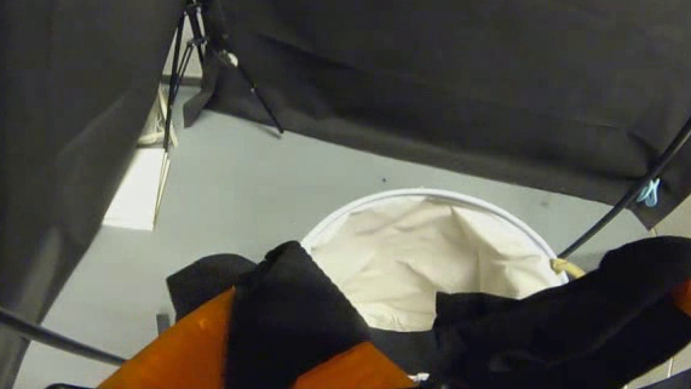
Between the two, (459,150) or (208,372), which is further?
(459,150)

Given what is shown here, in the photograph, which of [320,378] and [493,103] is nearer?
[320,378]

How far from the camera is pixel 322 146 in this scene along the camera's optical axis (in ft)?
3.32

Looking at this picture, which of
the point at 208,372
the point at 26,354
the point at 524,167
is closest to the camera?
the point at 208,372

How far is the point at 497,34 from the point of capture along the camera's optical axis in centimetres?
73.1

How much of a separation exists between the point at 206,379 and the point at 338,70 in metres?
0.87

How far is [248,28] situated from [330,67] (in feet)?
0.73

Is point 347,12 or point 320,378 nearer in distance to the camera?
point 320,378

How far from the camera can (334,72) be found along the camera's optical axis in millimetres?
879

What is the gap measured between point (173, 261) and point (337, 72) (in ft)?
2.08

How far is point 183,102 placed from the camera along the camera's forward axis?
36.35 inches

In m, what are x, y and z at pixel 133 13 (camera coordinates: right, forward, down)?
(-0.433, 0.633, -0.420)

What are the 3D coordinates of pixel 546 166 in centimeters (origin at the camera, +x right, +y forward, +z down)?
(58.6, 101.4, -5.9)

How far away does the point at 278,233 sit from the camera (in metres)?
0.88

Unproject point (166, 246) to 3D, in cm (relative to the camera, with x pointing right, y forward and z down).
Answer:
(-40.2, 82.1, 15.1)

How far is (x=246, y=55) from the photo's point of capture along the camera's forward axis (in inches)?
33.62

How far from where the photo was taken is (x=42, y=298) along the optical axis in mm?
683

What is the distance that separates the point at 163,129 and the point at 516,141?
0.92m

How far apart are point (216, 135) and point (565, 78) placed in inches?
35.70

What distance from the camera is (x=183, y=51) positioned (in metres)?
0.79

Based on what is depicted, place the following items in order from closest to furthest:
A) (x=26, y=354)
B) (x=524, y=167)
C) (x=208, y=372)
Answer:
(x=208, y=372), (x=26, y=354), (x=524, y=167)

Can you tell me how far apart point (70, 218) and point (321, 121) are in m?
0.69

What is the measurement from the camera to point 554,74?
2.572ft
